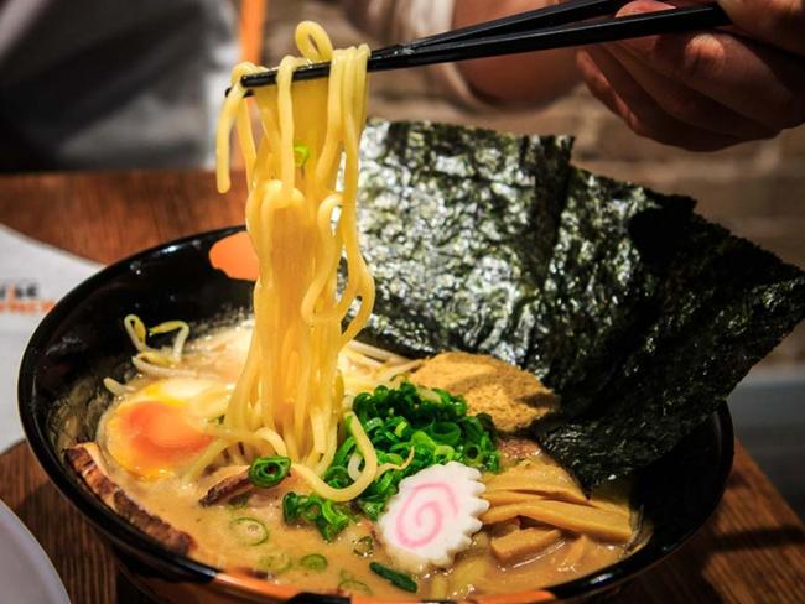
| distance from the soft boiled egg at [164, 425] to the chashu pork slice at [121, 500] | 7.3 centimeters. |
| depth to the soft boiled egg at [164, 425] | 46.2 centimeters. |
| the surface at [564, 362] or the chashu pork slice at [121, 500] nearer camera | The chashu pork slice at [121, 500]. |
